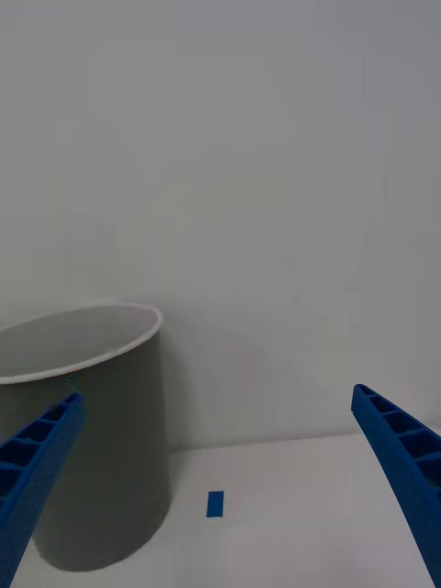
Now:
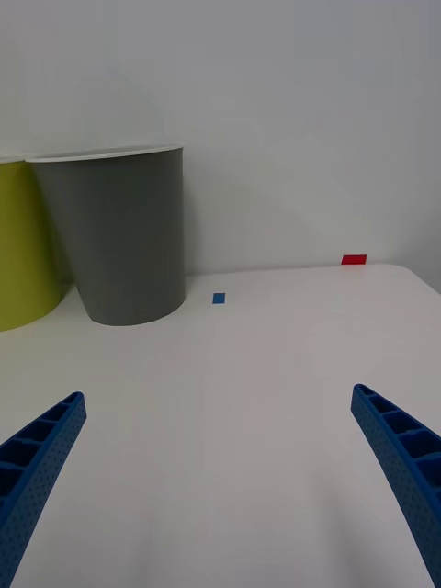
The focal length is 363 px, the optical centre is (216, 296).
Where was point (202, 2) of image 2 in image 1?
[182, 154]
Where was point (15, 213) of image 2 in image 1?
out of view
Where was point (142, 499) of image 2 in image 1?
out of view
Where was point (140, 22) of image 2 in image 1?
[110, 177]
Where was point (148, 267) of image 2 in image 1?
[114, 495]
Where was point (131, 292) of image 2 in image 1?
[91, 530]
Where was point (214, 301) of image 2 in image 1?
[209, 512]
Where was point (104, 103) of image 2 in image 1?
[70, 262]
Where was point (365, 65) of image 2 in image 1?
[380, 210]
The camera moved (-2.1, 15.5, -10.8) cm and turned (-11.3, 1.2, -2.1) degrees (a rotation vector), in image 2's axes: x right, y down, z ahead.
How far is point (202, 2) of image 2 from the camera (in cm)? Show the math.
Match in image 1: (182, 154)
Lens distortion: too large to triangulate
Depth ≈ 48.7 cm
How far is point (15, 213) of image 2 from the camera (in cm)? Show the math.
Match in image 1: out of view, so can't triangulate
Depth ≈ 47.3 cm
